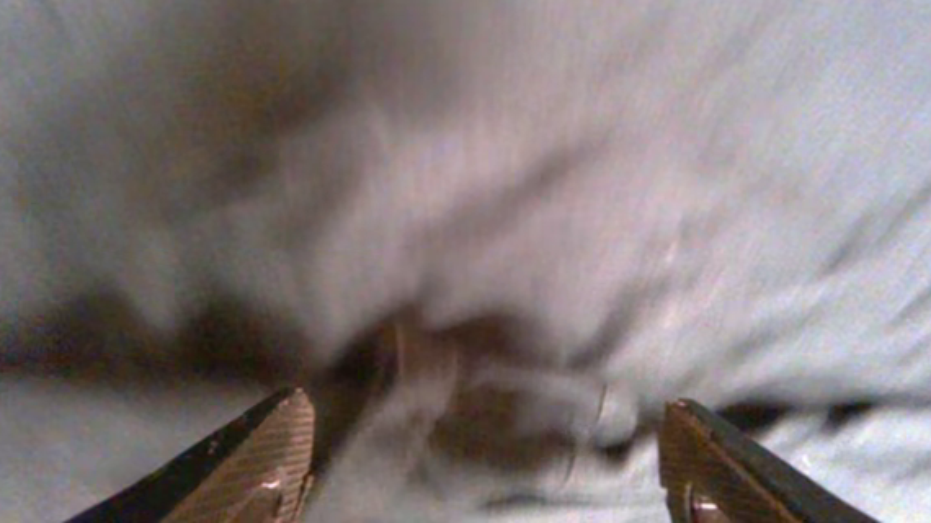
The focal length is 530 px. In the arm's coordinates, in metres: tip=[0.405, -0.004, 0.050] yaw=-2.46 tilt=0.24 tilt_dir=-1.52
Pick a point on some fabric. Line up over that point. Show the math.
Fabric: pixel (631, 147)
Going straight down, the gripper lands at: (458, 299)
Error right in the picture ≈ 0.047 m
Error up in the picture ≈ 0.042 m
Picture right, in the arm's axes = (cos(yaw), sin(yaw)) = (cos(-2.46), sin(-2.46)) = (-0.777, -0.630)
Picture up, in the arm's axes = (-sin(yaw), cos(yaw)) = (0.630, -0.777)
Move = error right × picture right + error up × picture up = 0.047 × (-0.777, -0.630) + 0.042 × (0.630, -0.777) = (-0.010, -0.062) m
New position = tip + move = (0.405, -0.004) + (-0.010, -0.062) = (0.395, -0.066) m
Length of the move = √((-0.010)² + (-0.062)²) = 0.063 m
Lined up to begin with (within 0.02 m)? 0.063 ≥ 0.02, so no
